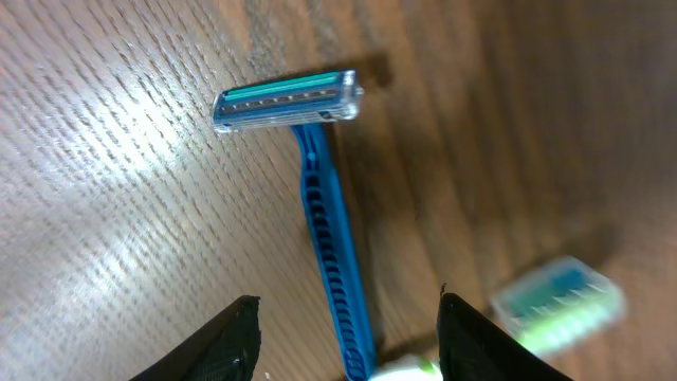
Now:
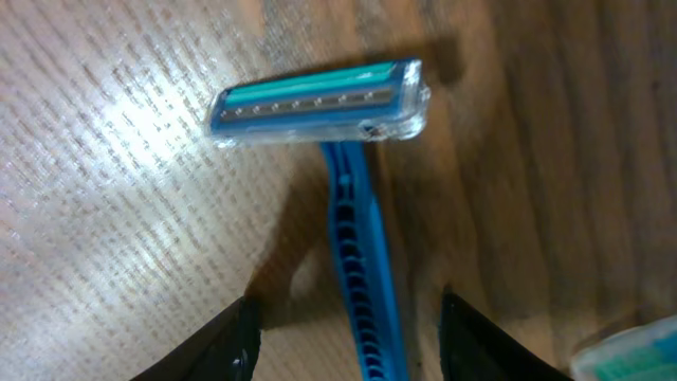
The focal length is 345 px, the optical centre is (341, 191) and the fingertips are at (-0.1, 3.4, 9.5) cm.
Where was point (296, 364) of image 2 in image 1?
[278, 312]
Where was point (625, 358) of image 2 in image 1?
[532, 294]
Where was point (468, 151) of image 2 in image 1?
[402, 136]
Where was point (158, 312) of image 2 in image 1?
[166, 272]
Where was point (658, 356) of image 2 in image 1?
[555, 290]
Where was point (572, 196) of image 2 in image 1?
[480, 168]
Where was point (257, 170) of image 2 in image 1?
[246, 152]
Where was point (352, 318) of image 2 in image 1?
[321, 264]
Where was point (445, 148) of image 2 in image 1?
[385, 133]
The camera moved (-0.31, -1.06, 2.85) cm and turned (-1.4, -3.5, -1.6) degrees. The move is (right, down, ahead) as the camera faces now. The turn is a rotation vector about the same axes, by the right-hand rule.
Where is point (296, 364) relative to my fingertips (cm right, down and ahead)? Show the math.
In image 1: (278, 312)
Lens distortion: small
Corrected for the turn = (278, 312) rotated by (1.4, 3.5, 1.6) degrees = (297, 300)
Parallax in y = 300 - 364 = -64 px
Pixels from centre = 300 - 191 = 109 px
Depth = (focal length * move down - pixels from centre * move ahead) / parallax = (345 * (-1.06) - 109 * 2.85) / (-64) = (-365.7 - 310.65) / (-64) = -676.35 / (-64) = 10.6 cm
Right of the camera = (x - centre x) * depth / focal length = (296 - 341) * 10.6 / 345 = -1.4 cm
Down from the camera = (y - centre y) * depth / focal length = (364 - 191) * 10.6 / 345 = 5.3 cm
Offset = (right, down, depth) - fingertips = (-1.4, 5.3, 10.6) - (-0.1, 3.4, 9.5) = (-1.3, 1.9, 1.1) cm
Between the fingers? no
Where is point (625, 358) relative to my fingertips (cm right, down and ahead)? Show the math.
In image 1: (532, 294)
Lens distortion: small
Corrected for the turn = (532, 294) rotated by (1.4, 3.5, 1.6) degrees = (556, 294)
Parallax in x = 556 - 625 = -69 px
Pixels from centre = 556 - 341 = 215 px
Depth = (focal length * move right - pixels from centre * move ahead) / parallax = (345 * (-0.31) - 215 * 2.85) / (-69) = (-106.95 - 612.75) / (-69) = -719.7 / (-69) = 10.4 cm
Right of the camera ~ 8.7 cm
Down from the camera ~ 5.1 cm
Offset = (right, down, depth) - fingertips = (8.7, 5.1, 10.4) - (-0.1, 3.4, 9.5) = (8.8, 1.7, 0.9) cm
Between the fingers? no
